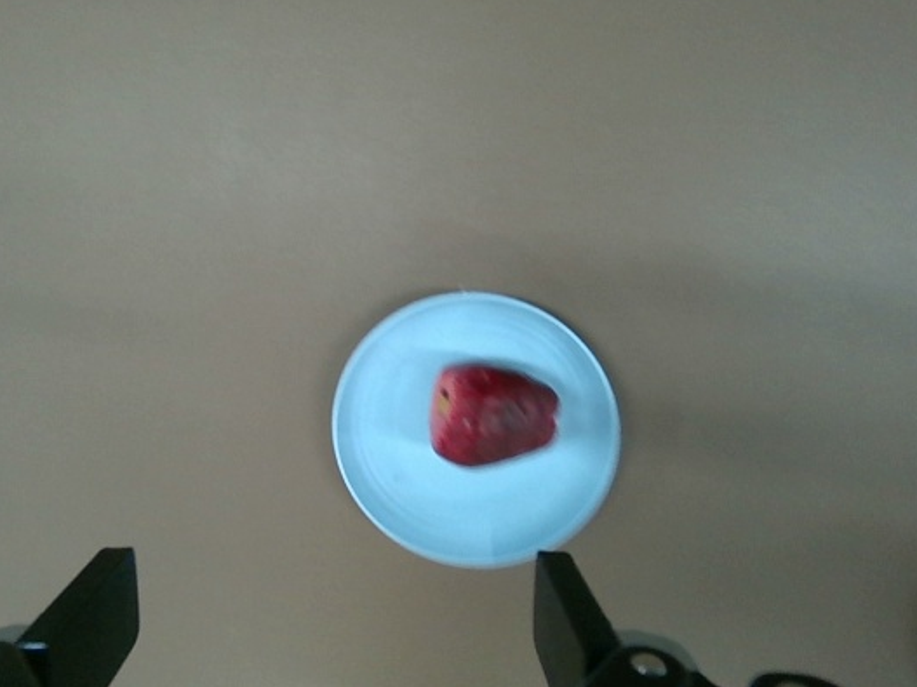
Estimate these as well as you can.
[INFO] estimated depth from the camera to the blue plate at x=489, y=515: 501 millimeters
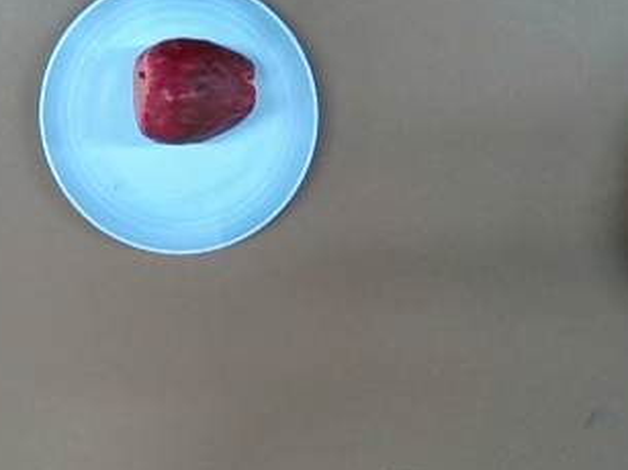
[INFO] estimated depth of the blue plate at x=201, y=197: 595 millimeters
